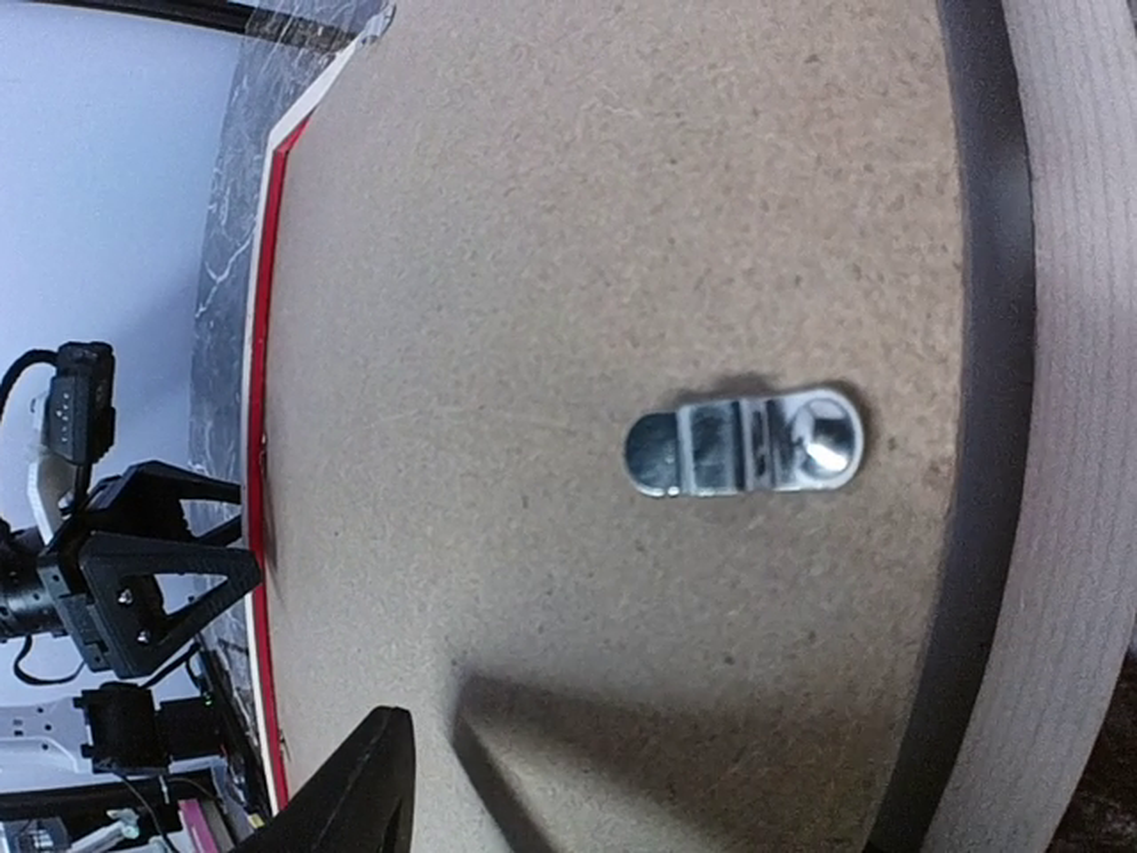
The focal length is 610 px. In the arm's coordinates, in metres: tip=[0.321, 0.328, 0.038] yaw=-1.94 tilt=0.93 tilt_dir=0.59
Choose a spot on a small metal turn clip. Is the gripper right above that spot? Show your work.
Small metal turn clip: pixel (779, 443)
Spot straight below the gripper: (555, 736)
Offset right in the image ≈ 0.042 m
Offset up in the image ≈ 0.049 m
Image right, in the arm's axes = (cos(yaw), sin(yaw)) = (cos(-1.94), sin(-1.94)) = (-0.361, -0.933)
Image up, in the arm's axes = (-sin(yaw), cos(yaw)) = (0.933, -0.361)
Move = offset right × image right + offset up × image up = 0.042 × (-0.361, -0.933) + 0.049 × (0.933, -0.361) = (0.031, -0.057) m
Goal = tip + move = (0.321, 0.328) + (0.031, -0.057) = (0.352, 0.271) m
Length of the move = √(0.031² + (-0.057)²) = 0.065 m
Lined up (within 0.02 m)? 0.065 ≥ 0.02, so no
